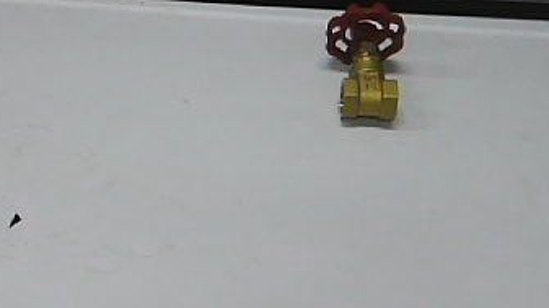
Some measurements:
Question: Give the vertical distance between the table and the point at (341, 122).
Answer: 0.0 cm.

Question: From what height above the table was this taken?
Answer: 31.2 cm.

